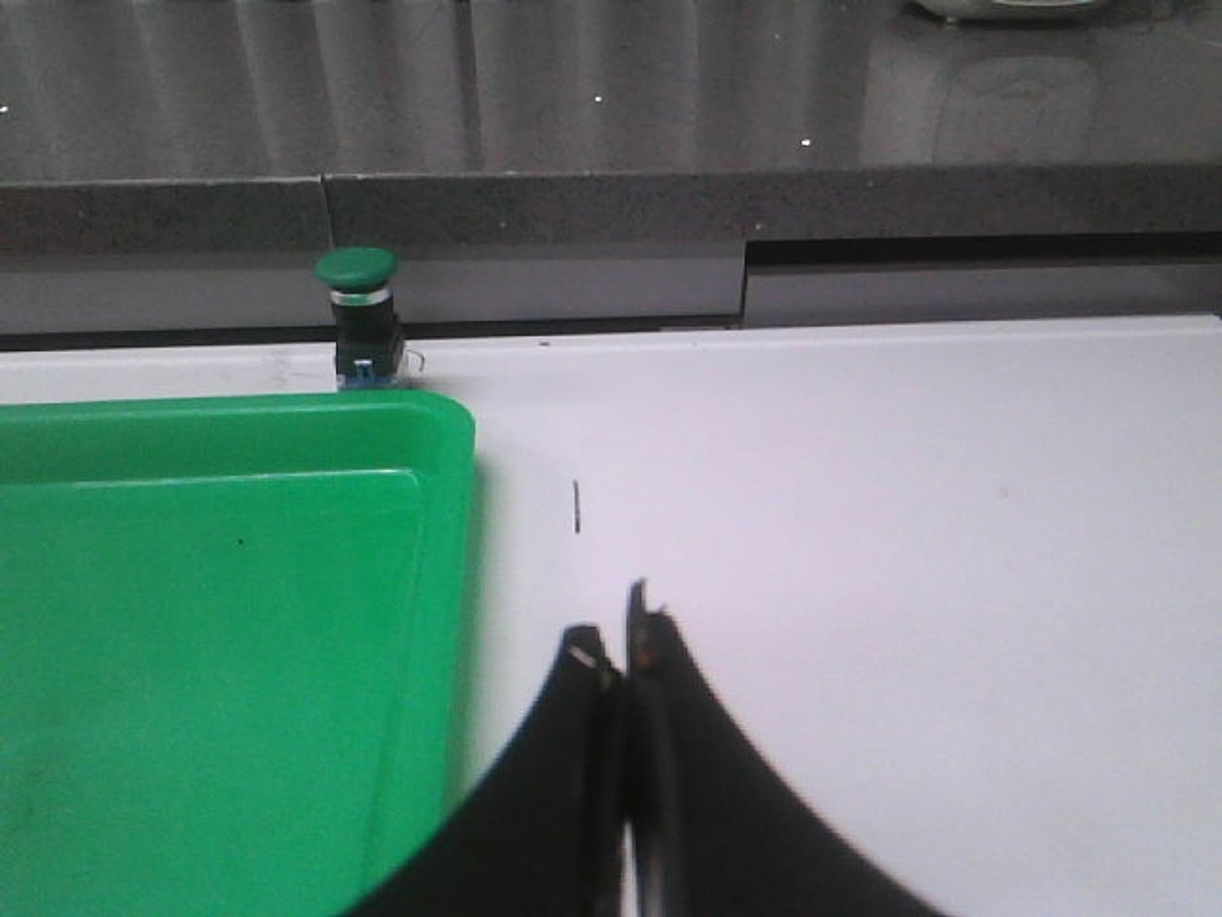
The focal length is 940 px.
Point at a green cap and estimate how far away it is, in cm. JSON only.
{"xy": [346, 268], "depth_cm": 43.6}
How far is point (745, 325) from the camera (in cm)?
56.3
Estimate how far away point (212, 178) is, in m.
0.484
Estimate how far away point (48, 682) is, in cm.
31.4
